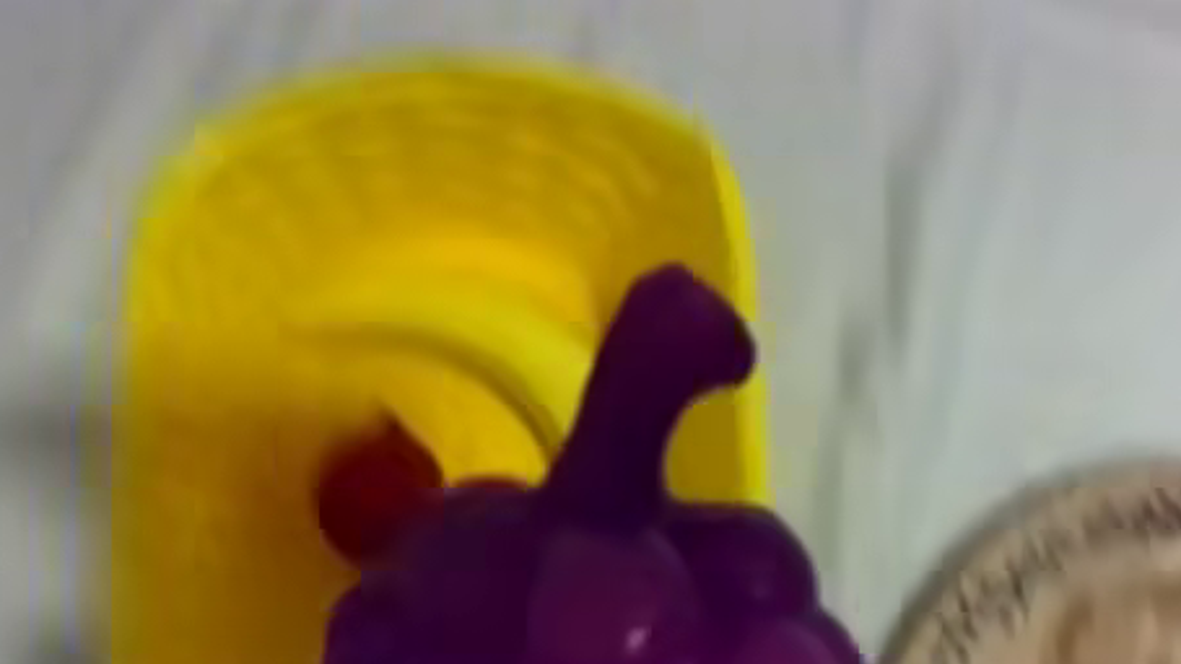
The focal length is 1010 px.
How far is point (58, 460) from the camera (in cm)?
39.8
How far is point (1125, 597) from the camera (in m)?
0.377
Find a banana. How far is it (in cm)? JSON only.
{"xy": [507, 346], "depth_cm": 38.3}
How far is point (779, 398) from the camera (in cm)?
39.1
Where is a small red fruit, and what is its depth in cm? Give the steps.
Pixel: (377, 483)
Opposite edges: (326, 533), (417, 442)
Size in the image = √((417 − 326)² + (533 − 442)²) = 129 px
True size ≈ 4.7 cm
Distance from the camera = focal length × true size / size in the image = 1010 × 4.7 / 129 = 36.8 cm
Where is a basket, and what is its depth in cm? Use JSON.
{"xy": [216, 483], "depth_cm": 33.3}
